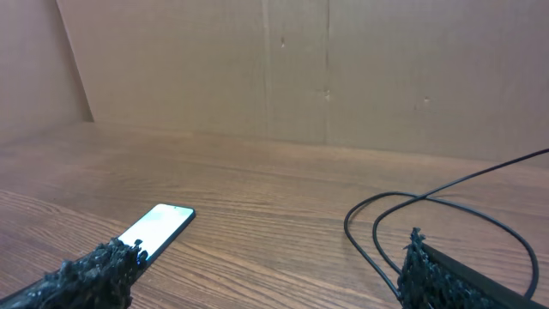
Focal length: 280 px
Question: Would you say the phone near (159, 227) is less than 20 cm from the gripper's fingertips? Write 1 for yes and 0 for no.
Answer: 0

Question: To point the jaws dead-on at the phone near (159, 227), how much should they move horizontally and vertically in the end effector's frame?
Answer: left by 16.6 cm, down by 19.4 cm

